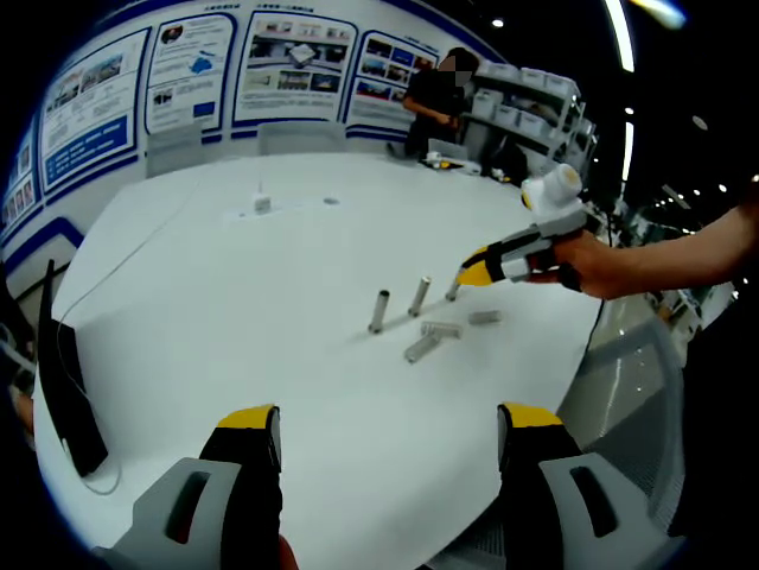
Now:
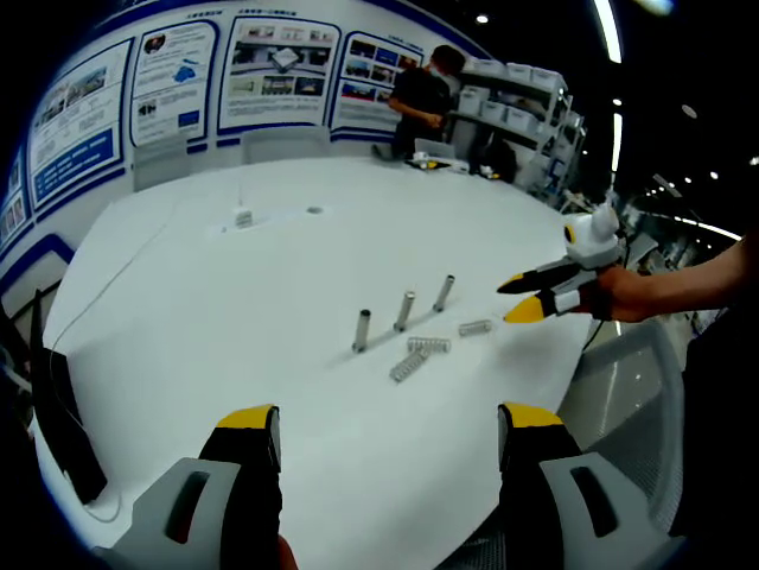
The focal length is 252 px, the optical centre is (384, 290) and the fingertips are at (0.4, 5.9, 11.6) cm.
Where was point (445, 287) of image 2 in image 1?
[457, 278]
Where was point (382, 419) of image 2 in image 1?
[395, 399]
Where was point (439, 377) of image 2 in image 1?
[451, 362]
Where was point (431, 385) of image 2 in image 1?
[442, 370]
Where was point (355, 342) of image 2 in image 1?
[371, 323]
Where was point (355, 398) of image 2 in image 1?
[369, 377]
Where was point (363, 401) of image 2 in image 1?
[377, 381]
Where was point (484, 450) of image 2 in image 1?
[487, 446]
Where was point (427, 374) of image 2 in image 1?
[439, 357]
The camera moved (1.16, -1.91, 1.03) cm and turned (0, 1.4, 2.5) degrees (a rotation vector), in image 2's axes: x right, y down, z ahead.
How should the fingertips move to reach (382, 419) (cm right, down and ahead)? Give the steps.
Same point in image 1: (395, 399)
Lens distortion: too large to triangulate
Depth by eye ≈ 22.0 cm
Right of the camera ≈ -0.2 cm
Down from the camera ≈ 12.5 cm
Offset = (right, down, depth) - fingertips = (-0.2, 12.5, 22.0) - (0.4, 5.9, 11.6) = (-0.6, 6.6, 10.4) cm
If I closed now, would that point be between the fingertips? no
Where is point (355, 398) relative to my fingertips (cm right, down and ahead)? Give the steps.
Same point in image 1: (369, 377)
Lens distortion: too large to triangulate
Depth by eye ≈ 23.2 cm
Right of the camera ≈ -2.9 cm
Down from the camera ≈ 10.7 cm
Offset = (right, down, depth) - fingertips = (-2.9, 10.7, 23.2) - (0.4, 5.9, 11.6) = (-3.3, 4.8, 11.6) cm
If I closed now, would that point be between the fingertips? no
